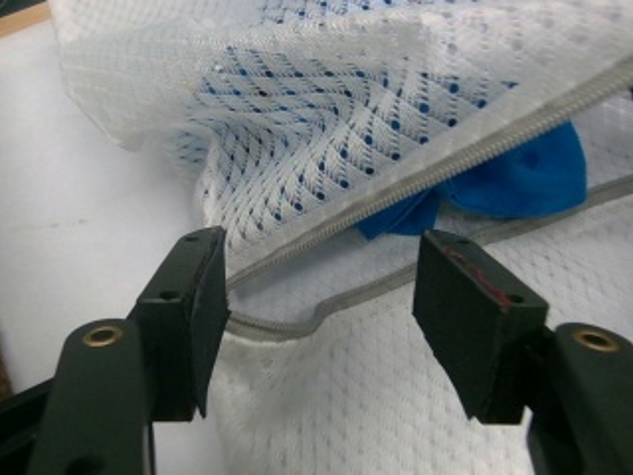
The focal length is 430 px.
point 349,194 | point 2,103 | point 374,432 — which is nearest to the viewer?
point 349,194

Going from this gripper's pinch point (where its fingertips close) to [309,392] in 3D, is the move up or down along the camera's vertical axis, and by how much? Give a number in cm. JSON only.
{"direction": "down", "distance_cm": 4.8}

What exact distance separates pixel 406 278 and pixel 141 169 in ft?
0.45

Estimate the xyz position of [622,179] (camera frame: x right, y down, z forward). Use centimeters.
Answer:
(13.7, -2.6, 20.3)

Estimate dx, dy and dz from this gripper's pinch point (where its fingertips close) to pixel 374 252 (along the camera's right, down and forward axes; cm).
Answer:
(2.4, -0.1, 7.2)

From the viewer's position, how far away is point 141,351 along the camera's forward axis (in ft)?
0.20

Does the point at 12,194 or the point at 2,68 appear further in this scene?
the point at 2,68

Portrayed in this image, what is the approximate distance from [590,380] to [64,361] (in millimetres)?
72

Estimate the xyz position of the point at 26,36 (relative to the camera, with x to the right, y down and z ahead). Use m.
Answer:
(-0.196, -0.136, 0.273)

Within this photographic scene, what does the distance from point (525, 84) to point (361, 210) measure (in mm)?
48

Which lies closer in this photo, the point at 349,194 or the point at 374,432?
the point at 349,194

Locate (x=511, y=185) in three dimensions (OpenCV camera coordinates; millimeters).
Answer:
(78, -21, 178)

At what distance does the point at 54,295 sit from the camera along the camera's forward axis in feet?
0.58

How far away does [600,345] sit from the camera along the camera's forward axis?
0.225 ft

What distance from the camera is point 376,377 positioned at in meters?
0.16

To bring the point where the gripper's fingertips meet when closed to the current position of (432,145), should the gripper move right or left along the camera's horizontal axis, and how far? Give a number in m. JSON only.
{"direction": "right", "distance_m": 0.028}

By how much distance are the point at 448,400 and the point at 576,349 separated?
100 millimetres

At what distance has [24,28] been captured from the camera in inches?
10.98

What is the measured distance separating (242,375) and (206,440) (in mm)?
25

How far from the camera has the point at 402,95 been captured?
109 mm

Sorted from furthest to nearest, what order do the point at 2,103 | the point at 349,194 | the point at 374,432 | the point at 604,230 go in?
1. the point at 2,103
2. the point at 604,230
3. the point at 374,432
4. the point at 349,194

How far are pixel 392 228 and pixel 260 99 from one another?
0.09 meters

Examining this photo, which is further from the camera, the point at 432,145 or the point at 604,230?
the point at 604,230

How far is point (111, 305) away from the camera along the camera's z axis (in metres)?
0.17

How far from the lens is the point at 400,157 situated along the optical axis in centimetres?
11.2

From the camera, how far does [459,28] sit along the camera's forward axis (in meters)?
0.10

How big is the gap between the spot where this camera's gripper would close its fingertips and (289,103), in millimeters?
50
